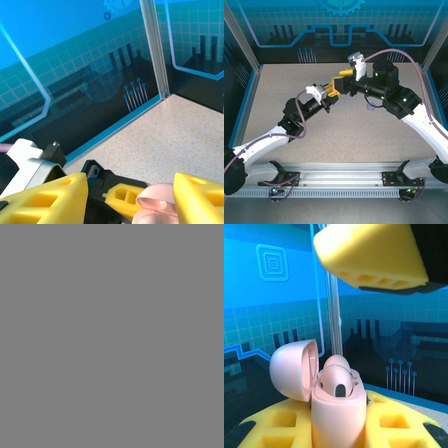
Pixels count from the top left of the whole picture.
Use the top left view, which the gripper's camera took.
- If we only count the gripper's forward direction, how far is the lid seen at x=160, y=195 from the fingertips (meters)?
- ~0.021 meters
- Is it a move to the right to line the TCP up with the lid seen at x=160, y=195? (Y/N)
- Y
